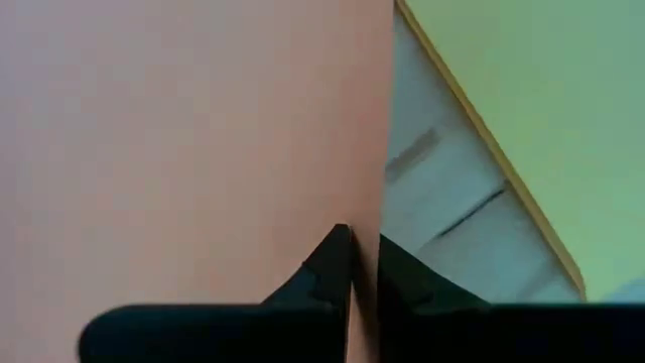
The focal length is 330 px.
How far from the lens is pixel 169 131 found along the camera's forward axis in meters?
0.170

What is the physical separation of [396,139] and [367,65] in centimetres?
4.2

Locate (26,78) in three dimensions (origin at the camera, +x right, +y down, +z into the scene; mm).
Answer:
(-158, -57, 171)

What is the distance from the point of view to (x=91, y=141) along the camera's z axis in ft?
0.560

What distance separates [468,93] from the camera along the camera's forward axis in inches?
6.53

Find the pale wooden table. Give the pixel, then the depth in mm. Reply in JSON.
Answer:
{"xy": [442, 192], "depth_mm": 167}

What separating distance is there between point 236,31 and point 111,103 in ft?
0.249

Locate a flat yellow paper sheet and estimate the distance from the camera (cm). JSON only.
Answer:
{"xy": [514, 101], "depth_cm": 16.5}

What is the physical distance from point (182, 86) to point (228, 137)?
35 mm

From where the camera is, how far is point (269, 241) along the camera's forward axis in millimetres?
171

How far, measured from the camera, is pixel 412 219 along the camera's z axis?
0.549 ft

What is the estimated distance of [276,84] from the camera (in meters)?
0.169

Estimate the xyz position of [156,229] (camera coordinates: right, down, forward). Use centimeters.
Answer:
(-8.9, 2.4, 17.2)

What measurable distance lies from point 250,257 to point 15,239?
0.417 ft

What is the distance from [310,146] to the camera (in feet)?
0.560

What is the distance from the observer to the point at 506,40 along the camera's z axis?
0.165 meters
